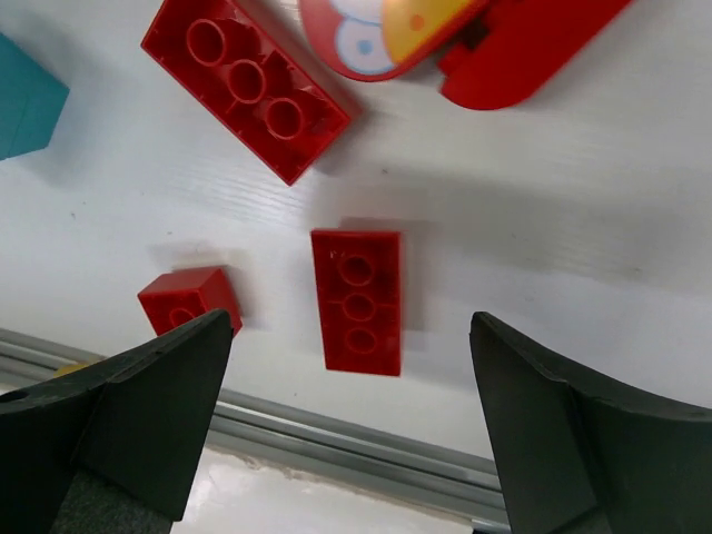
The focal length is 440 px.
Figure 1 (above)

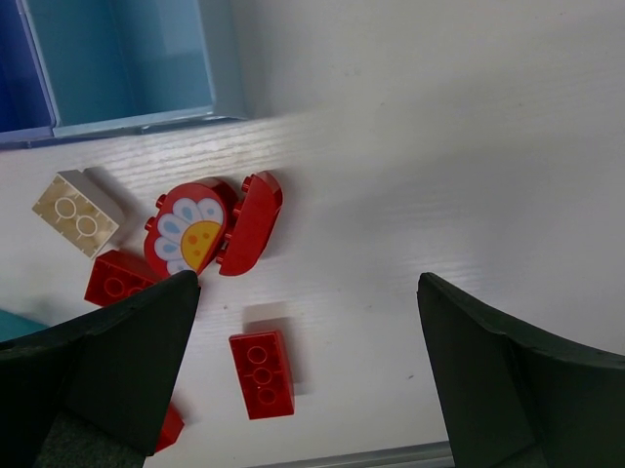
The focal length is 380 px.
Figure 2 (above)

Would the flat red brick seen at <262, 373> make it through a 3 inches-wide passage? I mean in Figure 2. Yes.
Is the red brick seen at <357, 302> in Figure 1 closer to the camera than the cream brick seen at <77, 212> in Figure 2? Yes.
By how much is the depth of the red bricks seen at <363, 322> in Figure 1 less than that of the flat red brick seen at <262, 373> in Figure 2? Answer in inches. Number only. 3
